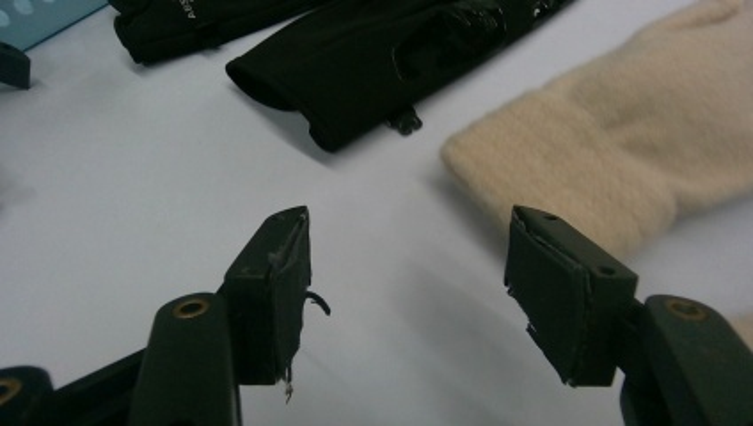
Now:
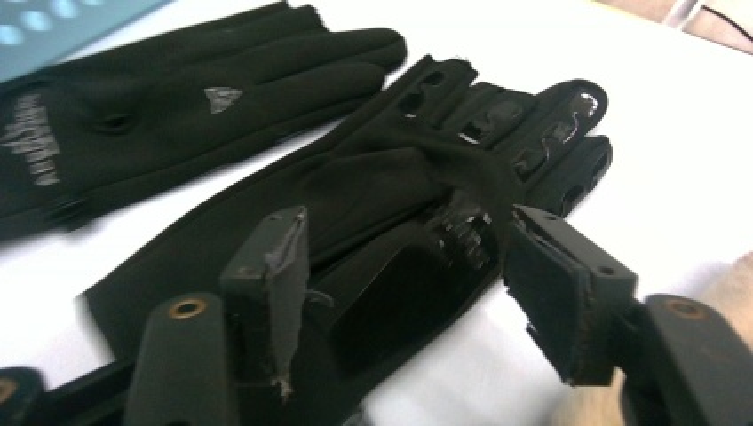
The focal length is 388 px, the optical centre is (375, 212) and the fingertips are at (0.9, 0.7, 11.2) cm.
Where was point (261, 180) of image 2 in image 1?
[336, 5]
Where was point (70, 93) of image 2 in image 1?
out of view
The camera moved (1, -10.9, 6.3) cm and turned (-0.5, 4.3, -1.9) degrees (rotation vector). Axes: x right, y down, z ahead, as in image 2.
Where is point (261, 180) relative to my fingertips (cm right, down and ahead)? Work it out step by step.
Same point in image 1: (336, 5)
Lens distortion: small
Corrected for the turn = (336, 5) rotated by (0.5, -4.3, 1.9) degrees = (313, -3)
Parallax in y = -3 - 180 = -183 px
Pixels from centre = -3 - 212 = -215 px
Depth = (focal length * move down - pixels from centre * move ahead) / parallax = (388 * (-10.9) - (-215) * 6.3) / (-183) = (-4229.2 - (-1354.5)) / (-183) = -2874.7 / (-183) = 15.7 cm
Right of the camera = (x - centre x) * depth / focal length = (261 - 375) * 15.7 / 388 = -4.6 cm
Down from the camera = (y - centre y) * depth / focal length = (180 - 212) * 15.7 / 388 = -1.3 cm
From the fingertips = (right, down, depth) - fingertips = (-4.6, -1.3, 15.7) - (0.9, 0.7, 11.2) = (-5.5, -2.0, 4.5) cm
Between the fingers? no
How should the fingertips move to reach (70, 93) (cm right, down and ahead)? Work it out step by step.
Same point in image 1: out of view, so can't triangulate
Depth ≈ 17.5 cm
Right of the camera ≈ -14.0 cm
Down from the camera ≈ -5.5 cm
From the fingertips = (right, down, depth) - fingertips = (-14.0, -5.5, 17.5) - (0.9, 0.7, 11.2) = (-14.9, -6.2, 6.3) cm
Between the fingers? no
